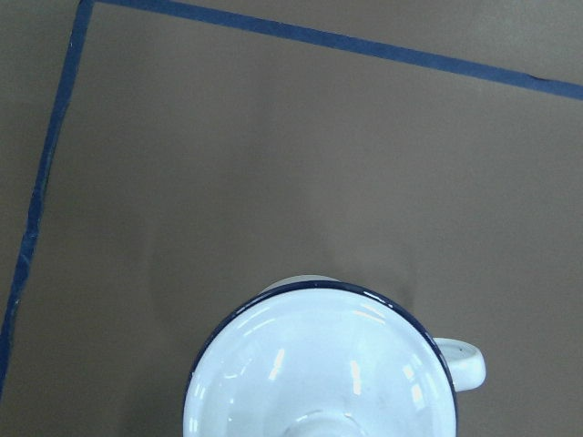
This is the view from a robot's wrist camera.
Q: How far away does the spot at pixel (52,210) sit from the point where this was shot?
A) 27 cm B) 40 cm
A: A) 27 cm
Q: How far away does the spot at pixel (414,23) sit from the point where this was shot?
A) 17 cm B) 28 cm C) 44 cm
A: B) 28 cm
Q: How far away does the spot at pixel (32,267) sit from the point where this was shot?
A) 27 cm B) 9 cm C) 48 cm D) 15 cm
A: A) 27 cm
Q: How far away does the spot at pixel (315,151) sit from the point where this was shot?
A) 46 cm B) 27 cm C) 76 cm D) 127 cm
A: B) 27 cm
